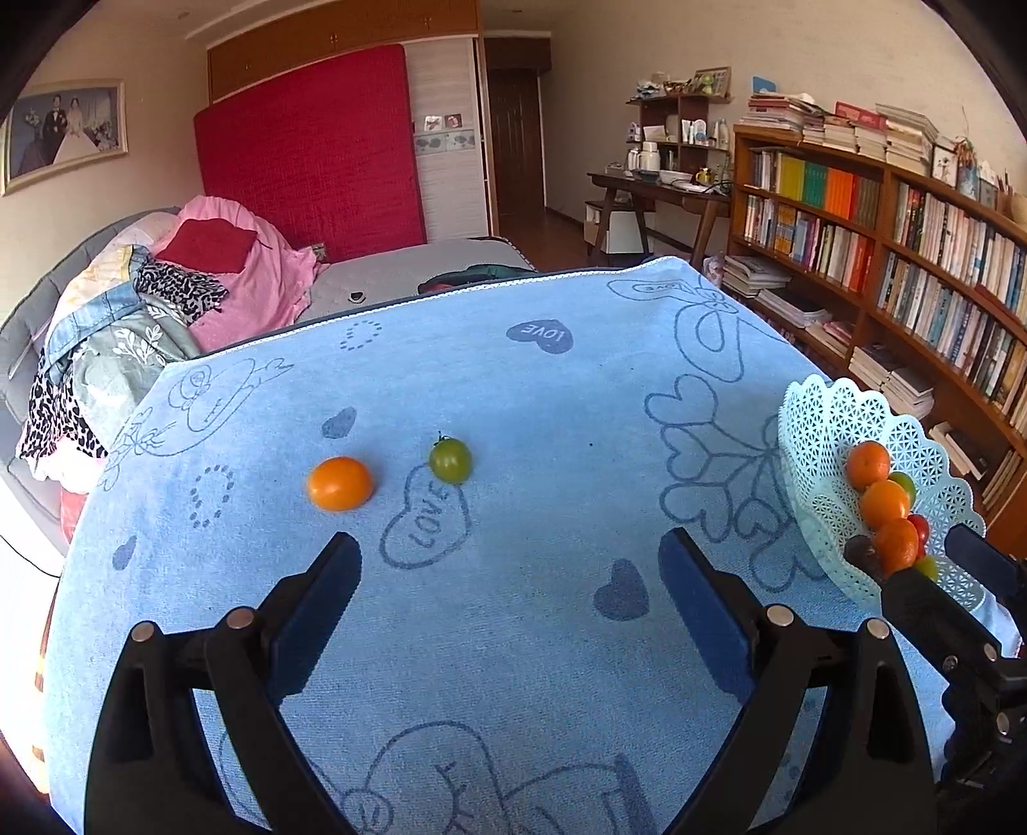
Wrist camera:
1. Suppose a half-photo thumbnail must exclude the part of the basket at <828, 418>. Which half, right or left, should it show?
left
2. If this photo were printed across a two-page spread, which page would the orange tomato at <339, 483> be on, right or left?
left
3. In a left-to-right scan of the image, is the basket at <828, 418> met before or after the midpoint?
after
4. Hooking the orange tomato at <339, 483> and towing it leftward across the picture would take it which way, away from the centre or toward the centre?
away from the centre
